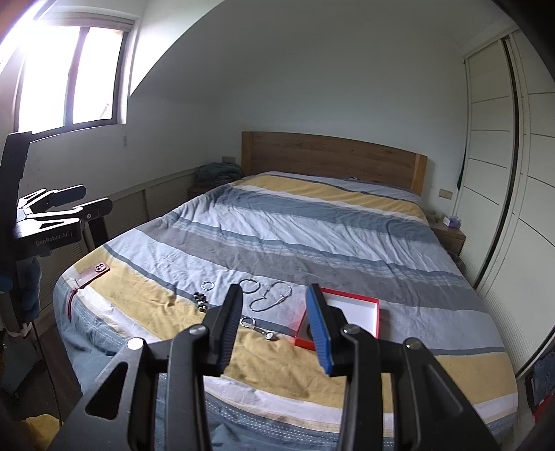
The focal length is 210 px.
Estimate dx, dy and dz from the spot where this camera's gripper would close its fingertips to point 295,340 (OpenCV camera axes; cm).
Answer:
(5.0, 22.4, 34.0)

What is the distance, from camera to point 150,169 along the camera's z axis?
1554 millimetres

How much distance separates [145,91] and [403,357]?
1.974 metres

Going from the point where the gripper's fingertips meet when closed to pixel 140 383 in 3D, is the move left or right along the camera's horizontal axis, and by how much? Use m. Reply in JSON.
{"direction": "left", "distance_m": 0.047}

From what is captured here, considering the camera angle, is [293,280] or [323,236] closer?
[293,280]

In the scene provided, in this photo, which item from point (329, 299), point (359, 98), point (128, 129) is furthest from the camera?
point (359, 98)

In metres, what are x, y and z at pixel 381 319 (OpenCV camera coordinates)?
(0.317, 0.255, 0.537)

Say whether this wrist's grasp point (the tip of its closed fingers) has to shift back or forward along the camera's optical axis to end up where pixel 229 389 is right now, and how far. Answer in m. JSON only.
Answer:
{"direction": "forward", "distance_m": 0.220}

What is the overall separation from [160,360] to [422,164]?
7.231ft

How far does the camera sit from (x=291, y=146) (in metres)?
1.965

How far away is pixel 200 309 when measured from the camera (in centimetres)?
55.8

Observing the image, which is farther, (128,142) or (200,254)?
(128,142)

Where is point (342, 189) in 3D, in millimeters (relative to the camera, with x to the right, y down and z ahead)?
(549, -348, 1630)

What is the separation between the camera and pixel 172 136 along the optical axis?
167.4cm

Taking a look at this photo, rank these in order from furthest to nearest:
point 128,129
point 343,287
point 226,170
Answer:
1. point 226,170
2. point 128,129
3. point 343,287

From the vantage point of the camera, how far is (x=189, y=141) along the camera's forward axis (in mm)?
1928

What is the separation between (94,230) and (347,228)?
174.0 cm

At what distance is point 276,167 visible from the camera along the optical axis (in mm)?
2085

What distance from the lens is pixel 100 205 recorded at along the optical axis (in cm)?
16.8

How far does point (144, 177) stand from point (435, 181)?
2733mm

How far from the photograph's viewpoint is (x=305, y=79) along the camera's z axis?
5.569ft

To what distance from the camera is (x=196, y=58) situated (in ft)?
4.927

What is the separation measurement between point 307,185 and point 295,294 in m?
1.192

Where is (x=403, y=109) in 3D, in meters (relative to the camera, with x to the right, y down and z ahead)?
(1.234, -1.188, 1.504)

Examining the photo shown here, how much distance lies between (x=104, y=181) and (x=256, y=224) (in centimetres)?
119.1

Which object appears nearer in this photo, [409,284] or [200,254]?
[409,284]

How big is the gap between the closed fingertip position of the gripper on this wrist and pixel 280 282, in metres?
0.580
